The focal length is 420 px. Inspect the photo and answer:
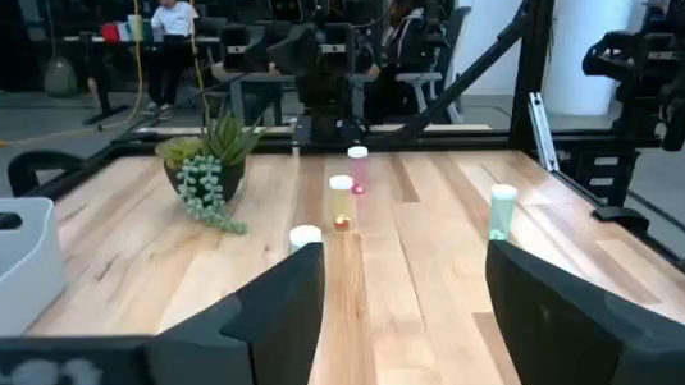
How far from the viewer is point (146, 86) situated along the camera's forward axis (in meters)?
3.88

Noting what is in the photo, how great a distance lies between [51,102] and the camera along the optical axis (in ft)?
13.79

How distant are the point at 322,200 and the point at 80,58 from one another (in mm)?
4311

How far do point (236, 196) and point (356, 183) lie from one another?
0.551 ft

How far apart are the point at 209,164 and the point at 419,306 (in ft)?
1.01

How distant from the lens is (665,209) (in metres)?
2.25

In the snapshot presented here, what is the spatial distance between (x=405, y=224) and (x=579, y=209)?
0.24 m

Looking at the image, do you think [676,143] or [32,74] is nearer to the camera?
[676,143]

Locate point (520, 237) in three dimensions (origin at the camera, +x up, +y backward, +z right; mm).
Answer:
(-52, -466, 206)

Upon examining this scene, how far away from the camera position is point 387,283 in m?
0.39

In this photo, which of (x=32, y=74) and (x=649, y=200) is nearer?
(x=649, y=200)

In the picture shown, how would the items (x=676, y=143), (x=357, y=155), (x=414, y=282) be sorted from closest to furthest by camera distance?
(x=414, y=282), (x=357, y=155), (x=676, y=143)

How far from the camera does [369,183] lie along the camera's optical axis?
0.62 metres

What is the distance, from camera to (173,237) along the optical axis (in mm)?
485

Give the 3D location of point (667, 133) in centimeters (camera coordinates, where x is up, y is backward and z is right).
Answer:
(10.1, -66.7, 55.9)

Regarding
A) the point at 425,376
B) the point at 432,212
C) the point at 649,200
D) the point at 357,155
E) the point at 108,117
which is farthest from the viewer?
the point at 108,117

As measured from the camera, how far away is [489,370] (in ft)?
0.96

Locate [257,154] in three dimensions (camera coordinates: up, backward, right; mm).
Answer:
(69, -757, -150)

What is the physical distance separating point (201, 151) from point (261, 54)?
14.3 centimetres

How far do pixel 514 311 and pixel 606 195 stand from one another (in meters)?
0.84

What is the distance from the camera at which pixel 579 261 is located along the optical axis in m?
0.42

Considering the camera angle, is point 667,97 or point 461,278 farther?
point 667,97

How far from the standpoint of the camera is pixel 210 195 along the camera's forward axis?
51.8 centimetres
